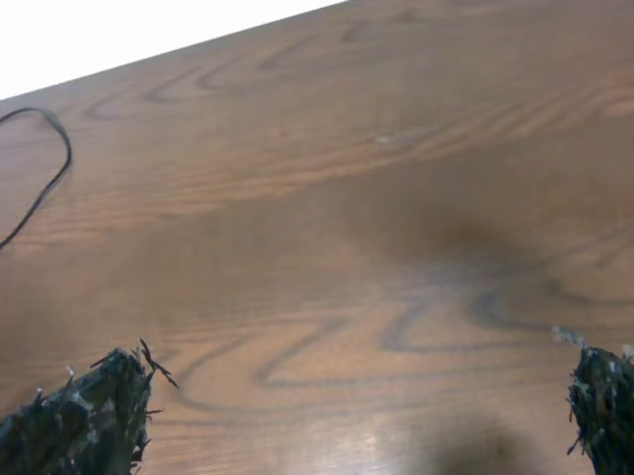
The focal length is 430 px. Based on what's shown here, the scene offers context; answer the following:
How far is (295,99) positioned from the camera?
2.043 feet

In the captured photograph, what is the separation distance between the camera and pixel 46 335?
0.553 meters

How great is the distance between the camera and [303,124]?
59.7cm

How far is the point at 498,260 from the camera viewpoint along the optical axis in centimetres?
43.6

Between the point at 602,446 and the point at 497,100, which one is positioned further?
the point at 497,100

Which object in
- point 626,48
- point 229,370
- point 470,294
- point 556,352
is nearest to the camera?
point 556,352

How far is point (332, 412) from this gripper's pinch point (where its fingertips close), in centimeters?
35.1

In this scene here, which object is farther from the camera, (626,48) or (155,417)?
(626,48)

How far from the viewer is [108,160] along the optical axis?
67.1 cm

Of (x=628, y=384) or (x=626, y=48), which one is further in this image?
(x=626, y=48)

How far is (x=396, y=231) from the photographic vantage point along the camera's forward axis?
484mm

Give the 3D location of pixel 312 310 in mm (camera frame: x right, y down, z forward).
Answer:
(-4, 80, 470)

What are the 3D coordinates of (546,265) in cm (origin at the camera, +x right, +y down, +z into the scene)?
(23.4, 2.9, 41.9)

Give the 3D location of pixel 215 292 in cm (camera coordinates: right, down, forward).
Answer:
(-11.7, 6.4, 51.4)

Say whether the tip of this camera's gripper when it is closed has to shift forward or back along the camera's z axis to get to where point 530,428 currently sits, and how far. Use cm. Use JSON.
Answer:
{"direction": "forward", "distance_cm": 26.8}

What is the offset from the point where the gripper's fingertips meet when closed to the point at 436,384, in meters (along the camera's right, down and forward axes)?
(0.107, 0.106, 0.306)

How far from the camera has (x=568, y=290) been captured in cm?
40.2

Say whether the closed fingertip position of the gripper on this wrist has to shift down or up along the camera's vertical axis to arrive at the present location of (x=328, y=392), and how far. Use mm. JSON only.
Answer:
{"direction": "down", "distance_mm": 120}

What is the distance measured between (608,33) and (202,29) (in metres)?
0.608

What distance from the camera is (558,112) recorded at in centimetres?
49.3

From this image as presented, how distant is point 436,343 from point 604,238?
20.4 cm

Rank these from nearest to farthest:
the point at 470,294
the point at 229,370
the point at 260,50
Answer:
the point at 470,294 → the point at 229,370 → the point at 260,50

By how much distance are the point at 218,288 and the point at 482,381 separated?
30.7 cm

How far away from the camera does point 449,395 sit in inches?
15.49

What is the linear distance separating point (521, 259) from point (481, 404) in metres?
0.152

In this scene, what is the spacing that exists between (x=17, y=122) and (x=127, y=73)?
8.29 inches

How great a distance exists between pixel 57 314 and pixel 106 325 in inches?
3.09
